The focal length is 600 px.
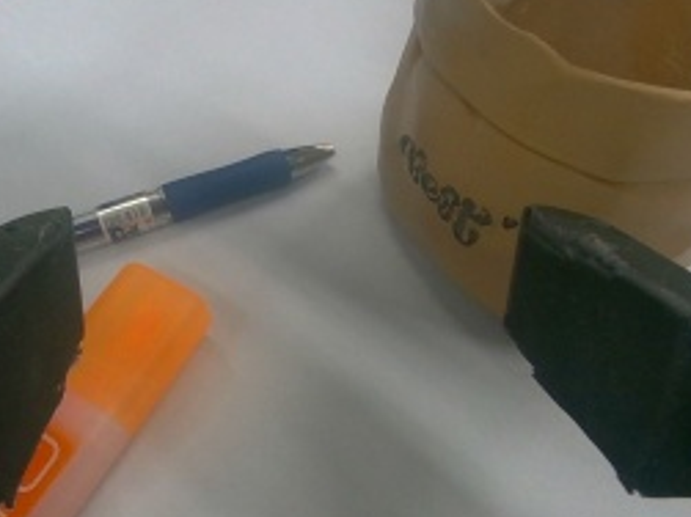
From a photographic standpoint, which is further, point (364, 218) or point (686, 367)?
point (364, 218)

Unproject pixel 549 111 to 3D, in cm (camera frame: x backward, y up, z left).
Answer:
(-10.6, 2.5, -3.3)

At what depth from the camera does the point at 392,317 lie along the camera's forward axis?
16.0 centimetres

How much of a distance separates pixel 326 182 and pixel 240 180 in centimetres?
2.7

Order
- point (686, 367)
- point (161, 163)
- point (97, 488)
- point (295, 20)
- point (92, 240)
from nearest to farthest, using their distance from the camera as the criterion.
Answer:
point (686, 367) → point (97, 488) → point (92, 240) → point (161, 163) → point (295, 20)

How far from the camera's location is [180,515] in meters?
0.128

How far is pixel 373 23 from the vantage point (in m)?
0.238

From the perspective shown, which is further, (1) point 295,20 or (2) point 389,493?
(1) point 295,20

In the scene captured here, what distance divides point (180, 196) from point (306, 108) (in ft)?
0.201

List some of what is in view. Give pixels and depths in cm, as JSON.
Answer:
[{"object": "blue pen", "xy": [125, 218], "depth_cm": 16.6}, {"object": "small tan pouch", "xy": [620, 152], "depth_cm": 10.5}, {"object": "orange highlighter", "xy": [70, 446], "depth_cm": 11.9}]

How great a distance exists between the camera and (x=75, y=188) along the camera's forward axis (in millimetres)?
183

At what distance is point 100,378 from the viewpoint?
0.417 ft

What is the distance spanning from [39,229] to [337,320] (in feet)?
0.292

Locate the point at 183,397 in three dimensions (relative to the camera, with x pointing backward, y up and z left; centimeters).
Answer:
(-14.4, -3.4, 4.0)

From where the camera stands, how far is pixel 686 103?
96mm

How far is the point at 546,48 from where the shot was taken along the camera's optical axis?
0.103 metres

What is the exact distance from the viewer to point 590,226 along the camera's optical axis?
3.76 inches

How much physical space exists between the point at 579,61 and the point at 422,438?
4.13 inches
